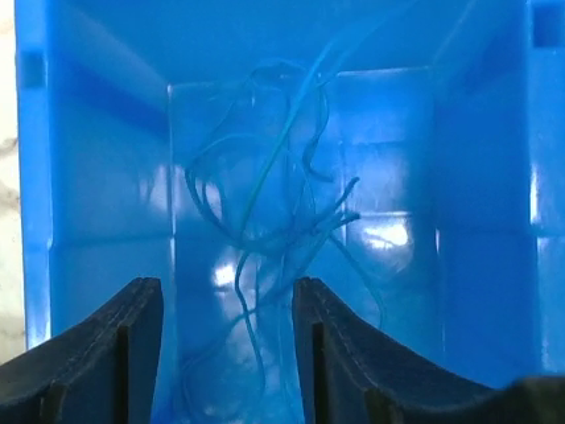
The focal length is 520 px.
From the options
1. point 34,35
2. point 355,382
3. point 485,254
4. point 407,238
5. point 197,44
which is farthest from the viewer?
point 407,238

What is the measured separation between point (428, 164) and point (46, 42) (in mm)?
167

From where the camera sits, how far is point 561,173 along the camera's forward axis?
0.133 m

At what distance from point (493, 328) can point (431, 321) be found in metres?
0.072

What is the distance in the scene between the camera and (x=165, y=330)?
0.236 metres

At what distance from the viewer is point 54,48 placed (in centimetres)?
15.0

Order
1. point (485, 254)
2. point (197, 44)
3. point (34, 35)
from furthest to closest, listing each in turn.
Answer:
point (197, 44)
point (485, 254)
point (34, 35)

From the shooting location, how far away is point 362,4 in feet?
0.569

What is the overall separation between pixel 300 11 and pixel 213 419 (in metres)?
0.188

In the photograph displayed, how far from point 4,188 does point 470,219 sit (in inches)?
8.93

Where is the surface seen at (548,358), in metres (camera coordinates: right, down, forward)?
(0.067, 0.037, 0.133)

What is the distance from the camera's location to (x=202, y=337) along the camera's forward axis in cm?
24.9

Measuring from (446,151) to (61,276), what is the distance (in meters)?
0.159

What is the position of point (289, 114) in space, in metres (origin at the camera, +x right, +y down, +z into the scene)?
(0.003, -0.046, 0.246)

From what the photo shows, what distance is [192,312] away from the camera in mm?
249

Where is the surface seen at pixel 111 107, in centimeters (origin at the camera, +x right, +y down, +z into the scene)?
(-6.2, -3.8, 18.6)

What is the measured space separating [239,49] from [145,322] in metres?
0.126

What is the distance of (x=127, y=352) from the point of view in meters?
0.104

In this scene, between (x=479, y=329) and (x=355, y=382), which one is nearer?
(x=355, y=382)

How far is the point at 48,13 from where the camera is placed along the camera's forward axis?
14.7cm

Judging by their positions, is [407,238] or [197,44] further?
[407,238]

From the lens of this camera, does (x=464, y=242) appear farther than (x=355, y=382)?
Yes

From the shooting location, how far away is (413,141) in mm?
242
